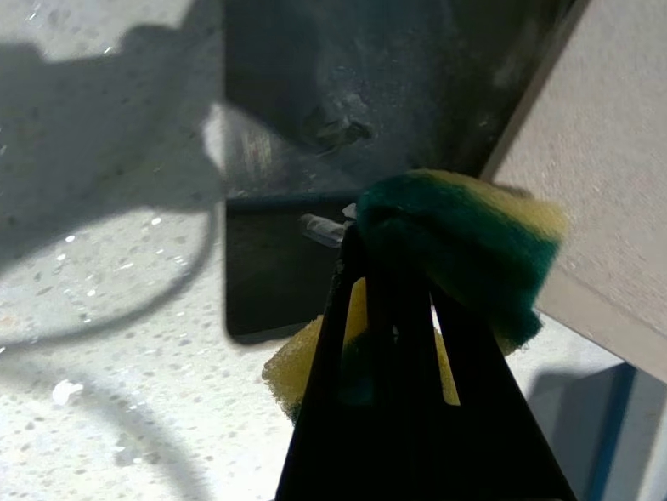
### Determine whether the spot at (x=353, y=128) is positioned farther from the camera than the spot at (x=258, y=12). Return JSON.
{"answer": true}

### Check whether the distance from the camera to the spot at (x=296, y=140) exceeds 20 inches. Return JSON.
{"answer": false}

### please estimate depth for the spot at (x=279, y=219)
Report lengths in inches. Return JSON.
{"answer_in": 11.2}

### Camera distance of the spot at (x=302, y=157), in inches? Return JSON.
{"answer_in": 11.1}

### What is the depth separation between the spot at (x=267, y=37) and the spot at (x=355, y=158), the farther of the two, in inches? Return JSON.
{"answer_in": 1.7}

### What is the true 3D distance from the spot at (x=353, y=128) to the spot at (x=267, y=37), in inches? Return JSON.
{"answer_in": 2.6}

